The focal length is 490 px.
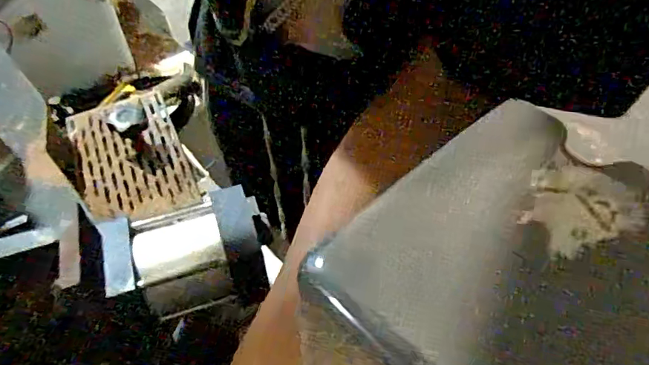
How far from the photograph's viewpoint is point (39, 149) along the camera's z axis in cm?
53.2

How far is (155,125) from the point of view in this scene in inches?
24.84

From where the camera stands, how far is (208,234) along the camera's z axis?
0.388 meters

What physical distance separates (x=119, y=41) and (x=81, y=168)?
55.4cm

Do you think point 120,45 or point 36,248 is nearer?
point 36,248

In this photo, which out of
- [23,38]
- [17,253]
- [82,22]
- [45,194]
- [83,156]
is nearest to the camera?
[17,253]

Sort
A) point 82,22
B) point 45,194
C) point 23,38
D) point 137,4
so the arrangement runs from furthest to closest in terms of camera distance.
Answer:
point 137,4 > point 82,22 > point 23,38 > point 45,194

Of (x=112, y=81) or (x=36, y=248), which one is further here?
(x=112, y=81)

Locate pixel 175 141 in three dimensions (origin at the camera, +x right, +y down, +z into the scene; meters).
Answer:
(-0.190, -0.053, 0.629)

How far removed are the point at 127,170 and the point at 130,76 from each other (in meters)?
0.562

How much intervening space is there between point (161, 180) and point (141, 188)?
0.024m

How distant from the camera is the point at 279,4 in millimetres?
331

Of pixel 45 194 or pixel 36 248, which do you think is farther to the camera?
pixel 45 194

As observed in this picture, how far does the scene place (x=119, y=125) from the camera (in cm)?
57.5

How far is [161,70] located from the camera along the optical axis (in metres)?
1.125

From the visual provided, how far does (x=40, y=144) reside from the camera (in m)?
0.536

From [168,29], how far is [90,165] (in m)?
0.750

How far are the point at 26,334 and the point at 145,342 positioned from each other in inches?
3.43

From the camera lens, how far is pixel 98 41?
101.1cm

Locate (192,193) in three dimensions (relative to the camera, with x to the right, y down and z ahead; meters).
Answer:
(-0.154, 0.013, 0.575)

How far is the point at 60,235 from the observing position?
349 mm

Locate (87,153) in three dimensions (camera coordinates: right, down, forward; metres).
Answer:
(-0.297, -0.037, 0.615)

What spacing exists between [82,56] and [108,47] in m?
0.073
